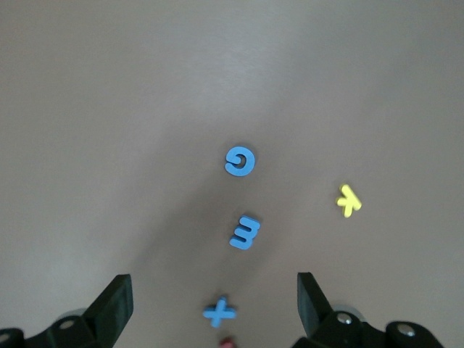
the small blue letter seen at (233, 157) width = 3.0 centimetres.
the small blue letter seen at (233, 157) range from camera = 28.7 centimetres.
